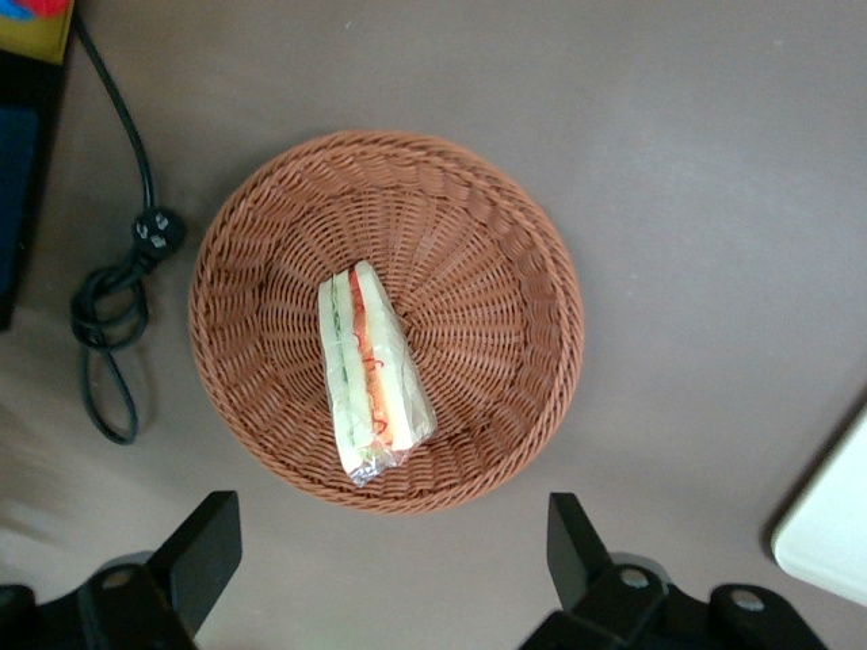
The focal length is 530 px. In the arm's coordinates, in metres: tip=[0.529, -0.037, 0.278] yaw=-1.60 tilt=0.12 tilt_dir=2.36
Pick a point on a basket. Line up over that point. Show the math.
Basket: pixel (470, 263)
Where the gripper would land: (447, 315)
Error right in the image ≈ 0.017 m
Error up in the image ≈ 0.041 m
Image right, in the arm's axes = (cos(yaw), sin(yaw)) = (cos(-1.60), sin(-1.60)) = (-0.029, -1.000)
Image up, in the arm's axes = (-sin(yaw), cos(yaw)) = (1.000, -0.029)
Move = error right × image right + error up × image up = 0.017 × (-0.029, -1.000) + 0.041 × (1.000, -0.029) = (0.041, -0.018) m
Target = tip + move = (0.529, -0.037) + (0.041, -0.018) = (0.570, -0.055) m
Length of the move = √(0.041² + (-0.018)²) = 0.045 m
Lined up already (within 0.02 m)? 0.045 ≥ 0.02, so no
